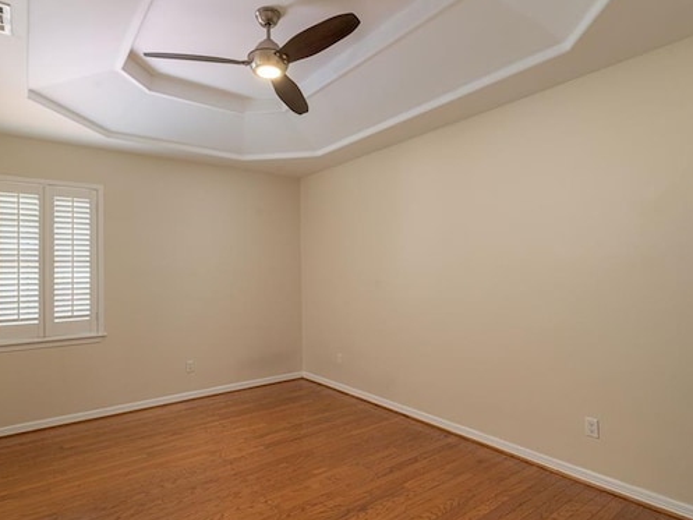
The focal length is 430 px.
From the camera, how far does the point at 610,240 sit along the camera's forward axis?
2754mm

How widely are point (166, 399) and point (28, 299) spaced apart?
5.39 ft

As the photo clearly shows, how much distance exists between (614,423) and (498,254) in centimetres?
134

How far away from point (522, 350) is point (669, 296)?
1.00 m

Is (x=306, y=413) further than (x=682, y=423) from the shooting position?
Yes

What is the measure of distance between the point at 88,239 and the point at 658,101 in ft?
15.1

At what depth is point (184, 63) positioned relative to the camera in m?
3.18

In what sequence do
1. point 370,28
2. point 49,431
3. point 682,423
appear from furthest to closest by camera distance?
point 49,431
point 370,28
point 682,423

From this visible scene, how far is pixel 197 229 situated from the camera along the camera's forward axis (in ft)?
15.4

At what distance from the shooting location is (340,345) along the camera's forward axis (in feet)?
16.3

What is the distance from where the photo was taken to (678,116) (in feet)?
8.19

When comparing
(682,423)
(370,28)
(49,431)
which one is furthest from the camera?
(49,431)

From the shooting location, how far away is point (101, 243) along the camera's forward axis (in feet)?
13.3

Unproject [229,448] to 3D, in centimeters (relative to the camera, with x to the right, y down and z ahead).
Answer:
(-94, 150, 334)

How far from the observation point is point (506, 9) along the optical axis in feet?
8.06

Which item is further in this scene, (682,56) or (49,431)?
(49,431)

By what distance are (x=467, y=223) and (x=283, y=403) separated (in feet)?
8.59

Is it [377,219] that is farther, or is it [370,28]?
[377,219]

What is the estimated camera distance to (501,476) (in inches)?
115

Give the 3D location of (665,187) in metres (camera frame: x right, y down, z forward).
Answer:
(1.84, -0.42, 2.53)

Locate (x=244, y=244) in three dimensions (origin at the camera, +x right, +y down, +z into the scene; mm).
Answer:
(-1227, -182, 5059)

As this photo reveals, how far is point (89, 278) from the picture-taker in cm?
401

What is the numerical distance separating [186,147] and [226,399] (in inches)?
106
